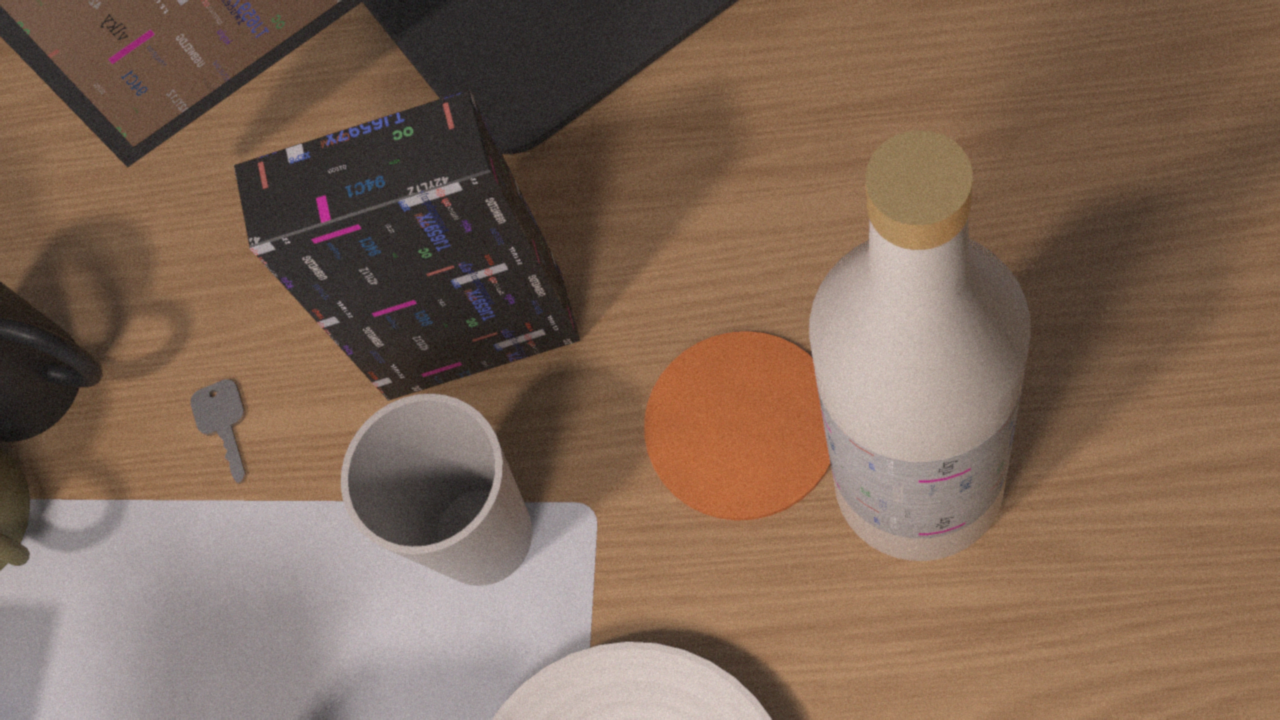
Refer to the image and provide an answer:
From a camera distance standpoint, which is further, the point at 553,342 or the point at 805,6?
the point at 805,6

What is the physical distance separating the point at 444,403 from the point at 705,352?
14.8cm

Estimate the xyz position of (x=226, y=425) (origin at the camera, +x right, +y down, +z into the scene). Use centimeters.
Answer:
(-20.2, 3.2, 80.4)

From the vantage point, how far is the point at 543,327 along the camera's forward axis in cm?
76.8

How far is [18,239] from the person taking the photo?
86.5 centimetres

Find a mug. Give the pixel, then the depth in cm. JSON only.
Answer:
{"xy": [35, 372], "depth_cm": 78.9}

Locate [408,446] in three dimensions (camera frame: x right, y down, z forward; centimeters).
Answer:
(-10.0, 3.7, 71.3)

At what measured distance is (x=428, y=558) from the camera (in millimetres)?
673

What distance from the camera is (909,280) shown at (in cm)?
49.8

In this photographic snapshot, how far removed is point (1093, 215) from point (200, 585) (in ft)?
1.499

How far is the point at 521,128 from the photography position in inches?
32.64

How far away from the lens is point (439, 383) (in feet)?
2.608

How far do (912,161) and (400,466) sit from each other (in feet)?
1.070

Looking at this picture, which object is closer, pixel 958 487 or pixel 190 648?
pixel 958 487

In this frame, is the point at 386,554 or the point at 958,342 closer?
the point at 958,342

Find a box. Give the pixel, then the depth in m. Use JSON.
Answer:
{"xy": [409, 246], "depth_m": 0.664}

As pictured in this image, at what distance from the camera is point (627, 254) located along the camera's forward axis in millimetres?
806

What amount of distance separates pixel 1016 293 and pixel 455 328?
28.0cm

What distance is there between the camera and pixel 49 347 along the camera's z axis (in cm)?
74.5
